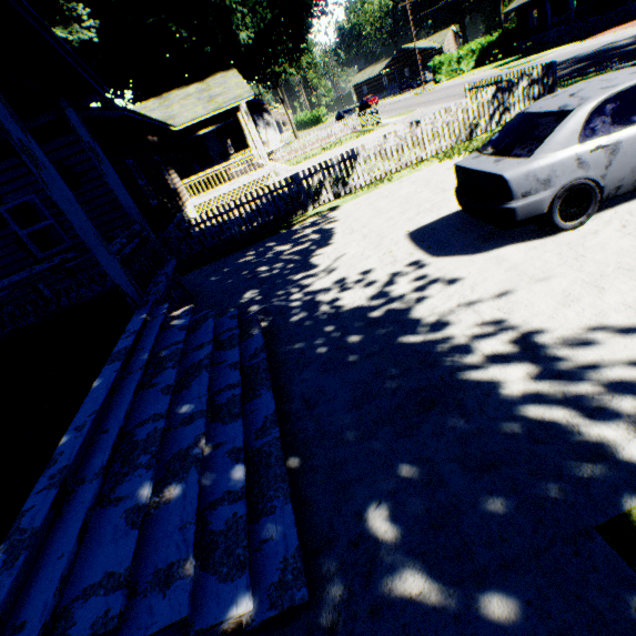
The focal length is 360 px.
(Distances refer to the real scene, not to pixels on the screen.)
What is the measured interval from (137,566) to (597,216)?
6.69 metres

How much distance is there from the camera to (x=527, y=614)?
1998 millimetres

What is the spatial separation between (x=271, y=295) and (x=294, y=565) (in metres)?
5.11

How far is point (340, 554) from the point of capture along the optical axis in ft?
8.66

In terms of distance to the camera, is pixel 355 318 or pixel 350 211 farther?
pixel 350 211

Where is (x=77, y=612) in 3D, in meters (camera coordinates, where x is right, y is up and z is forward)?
(-1.41, -1.72, 2.19)

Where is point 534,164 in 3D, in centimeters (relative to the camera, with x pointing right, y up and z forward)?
(290, 205, 459)

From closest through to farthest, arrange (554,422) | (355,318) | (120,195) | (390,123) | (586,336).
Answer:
(554,422)
(586,336)
(355,318)
(120,195)
(390,123)

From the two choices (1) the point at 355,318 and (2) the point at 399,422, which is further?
(1) the point at 355,318

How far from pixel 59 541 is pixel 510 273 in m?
5.26

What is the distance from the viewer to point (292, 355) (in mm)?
5027

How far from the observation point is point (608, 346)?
10.4 feet

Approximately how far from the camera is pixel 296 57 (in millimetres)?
27728

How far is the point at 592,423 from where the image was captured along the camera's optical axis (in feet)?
8.83

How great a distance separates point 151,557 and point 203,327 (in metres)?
3.38

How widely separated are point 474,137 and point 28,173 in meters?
13.8

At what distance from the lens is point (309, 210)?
11.8 m

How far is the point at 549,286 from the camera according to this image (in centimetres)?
416

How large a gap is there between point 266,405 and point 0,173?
35.2 ft

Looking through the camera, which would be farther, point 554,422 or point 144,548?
point 554,422

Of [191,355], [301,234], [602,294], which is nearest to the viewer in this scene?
[602,294]

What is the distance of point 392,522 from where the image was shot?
268 cm

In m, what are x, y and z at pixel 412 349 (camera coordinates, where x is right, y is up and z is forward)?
(1.12, -0.36, 4.18)
